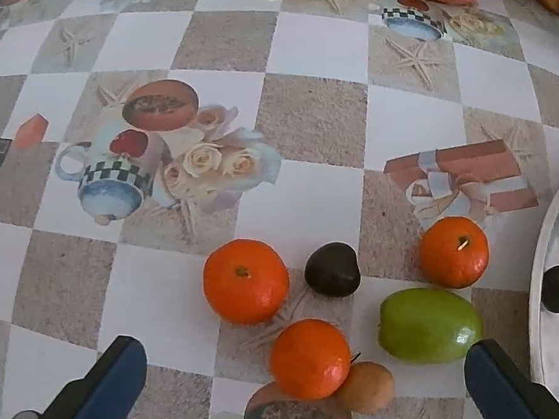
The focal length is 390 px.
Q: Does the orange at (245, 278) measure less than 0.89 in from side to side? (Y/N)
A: N
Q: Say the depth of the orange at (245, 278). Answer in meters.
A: 0.17 m
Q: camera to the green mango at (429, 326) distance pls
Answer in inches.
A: 6 in
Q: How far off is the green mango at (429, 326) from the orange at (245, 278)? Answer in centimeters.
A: 9 cm
